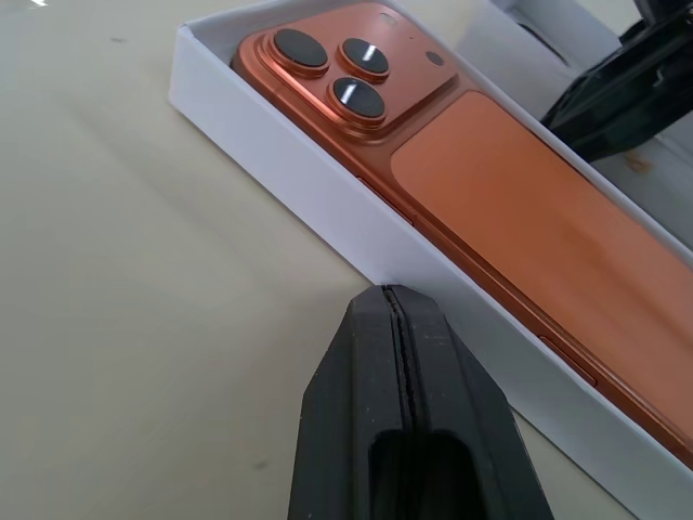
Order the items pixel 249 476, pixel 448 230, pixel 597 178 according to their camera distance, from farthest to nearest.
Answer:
pixel 597 178 → pixel 448 230 → pixel 249 476

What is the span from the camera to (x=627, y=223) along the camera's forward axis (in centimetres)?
13.3

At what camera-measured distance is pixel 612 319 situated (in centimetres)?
10.1

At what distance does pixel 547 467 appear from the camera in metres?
0.098

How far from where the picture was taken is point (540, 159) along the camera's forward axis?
13.4 cm

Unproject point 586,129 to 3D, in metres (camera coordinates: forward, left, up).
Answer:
(0.157, -0.088, 0.050)

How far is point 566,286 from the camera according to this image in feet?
0.331

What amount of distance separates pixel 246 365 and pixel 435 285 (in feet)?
0.140

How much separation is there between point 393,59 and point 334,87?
0.035m

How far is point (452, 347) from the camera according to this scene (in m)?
0.067

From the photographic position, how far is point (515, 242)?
10.3 centimetres

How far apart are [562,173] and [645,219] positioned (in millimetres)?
40

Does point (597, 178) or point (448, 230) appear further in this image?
point (597, 178)

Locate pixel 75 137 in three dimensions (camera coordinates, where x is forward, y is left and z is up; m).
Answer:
(0.096, 0.063, 0.029)

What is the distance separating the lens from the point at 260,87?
0.315ft

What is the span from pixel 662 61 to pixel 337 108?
4.67 inches

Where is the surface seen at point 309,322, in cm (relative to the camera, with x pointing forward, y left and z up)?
(9.6, 0.9, -1.3)

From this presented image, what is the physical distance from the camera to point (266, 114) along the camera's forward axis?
9.2 cm

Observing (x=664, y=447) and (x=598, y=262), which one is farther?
(x=598, y=262)

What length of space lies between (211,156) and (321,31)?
46mm

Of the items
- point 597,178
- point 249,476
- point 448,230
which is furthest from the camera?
point 597,178
